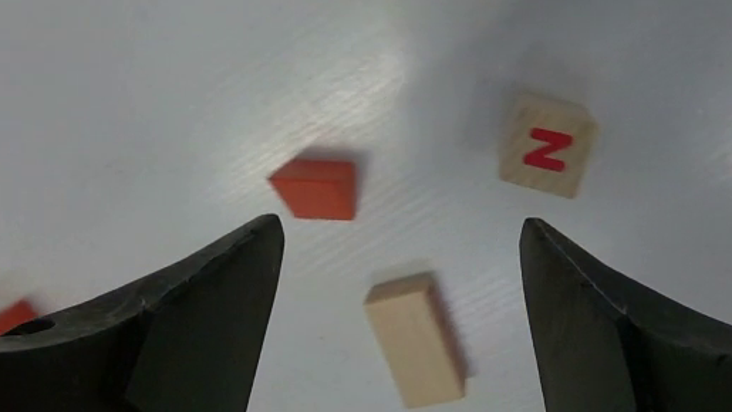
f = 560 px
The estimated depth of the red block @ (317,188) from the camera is 22.7 centimeters.
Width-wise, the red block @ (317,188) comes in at 3.5 centimeters.
